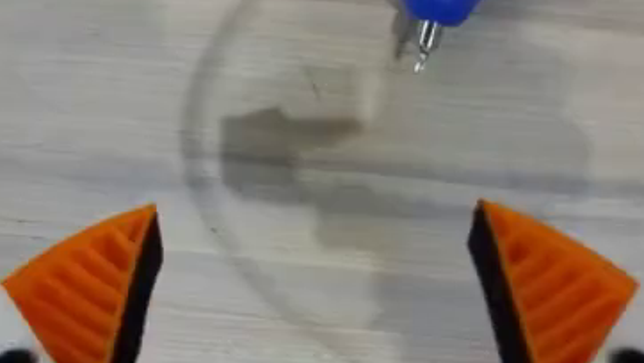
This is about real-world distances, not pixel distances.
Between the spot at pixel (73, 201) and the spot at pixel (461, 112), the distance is 0.219 meters.
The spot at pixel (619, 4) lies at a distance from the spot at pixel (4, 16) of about 0.313 meters.
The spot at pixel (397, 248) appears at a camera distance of 0.369 meters.
